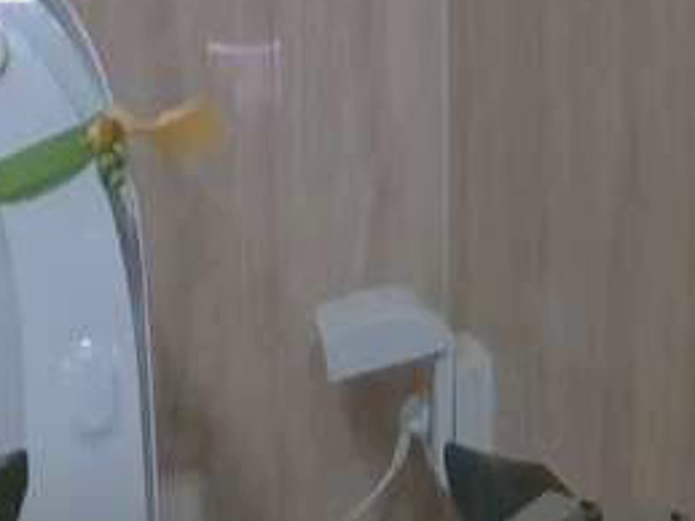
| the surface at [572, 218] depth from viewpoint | 66 cm |
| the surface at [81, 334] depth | 57 cm |
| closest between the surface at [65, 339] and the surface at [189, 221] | The surface at [65, 339] |
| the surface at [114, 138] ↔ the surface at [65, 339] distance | 11 cm |
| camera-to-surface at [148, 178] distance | 91 cm |
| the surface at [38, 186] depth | 58 cm |
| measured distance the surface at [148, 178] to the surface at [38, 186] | 33 cm |
